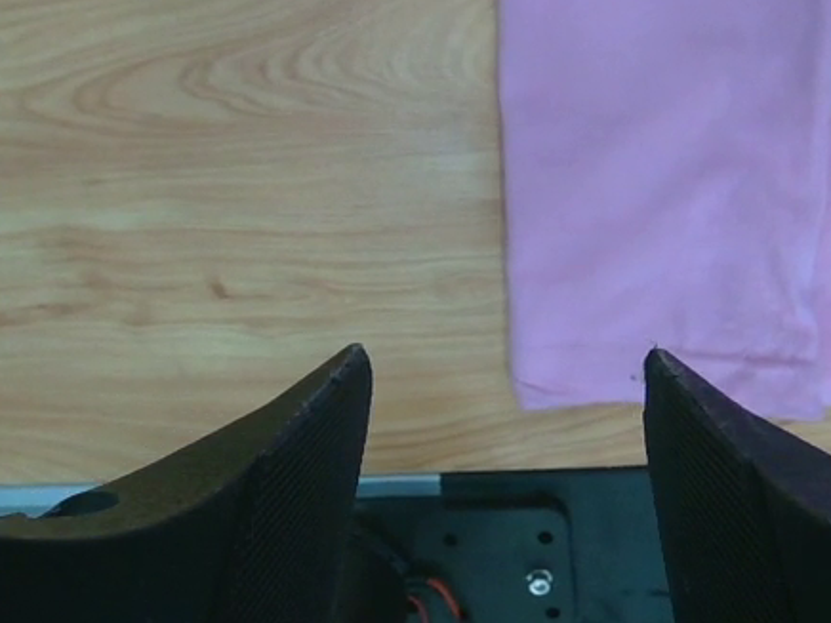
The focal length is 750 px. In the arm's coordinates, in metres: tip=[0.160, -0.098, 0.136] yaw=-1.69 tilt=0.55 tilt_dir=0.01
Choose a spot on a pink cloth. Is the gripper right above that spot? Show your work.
Pink cloth: at (805, 35)
Where the gripper would land: (535, 217)
Offset right in the image ≈ 0.087 m
Offset up in the image ≈ 0.065 m
Image right, in the arm's axes = (cos(yaw), sin(yaw)) = (cos(-1.69), sin(-1.69)) = (-0.119, -0.993)
Image up, in the arm's axes = (-sin(yaw), cos(yaw)) = (0.993, -0.119)
Move = offset right × image right + offset up × image up = 0.087 × (-0.119, -0.993) + 0.065 × (0.993, -0.119) = (0.054, -0.094) m
Goal = tip + move = (0.160, -0.098) + (0.054, -0.094) = (0.214, -0.192) m
Distance to move = √(0.054² + (-0.094)²) = 0.108 m
Lined up (within 0.02 m)? 0.108 ≥ 0.02, so no
